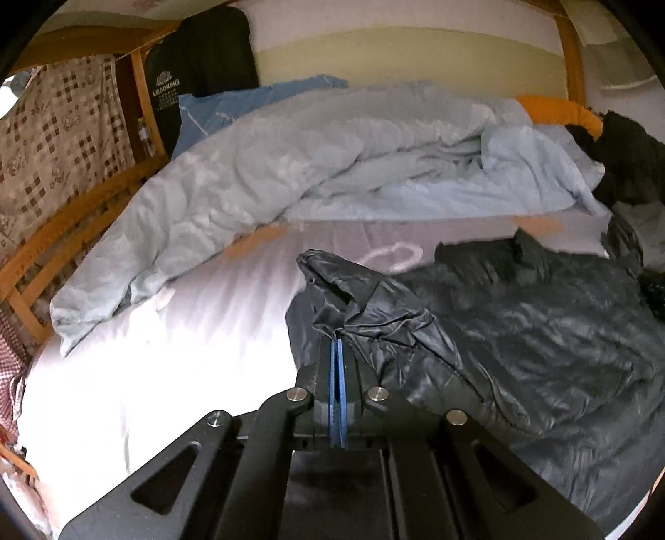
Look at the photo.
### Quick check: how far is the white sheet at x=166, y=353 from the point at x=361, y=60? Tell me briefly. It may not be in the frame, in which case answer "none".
Straight line: 1.059 metres.

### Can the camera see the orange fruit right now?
no

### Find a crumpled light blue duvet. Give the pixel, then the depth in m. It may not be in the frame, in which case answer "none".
x=291, y=158, 0.518 metres

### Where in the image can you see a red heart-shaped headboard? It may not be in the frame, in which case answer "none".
none

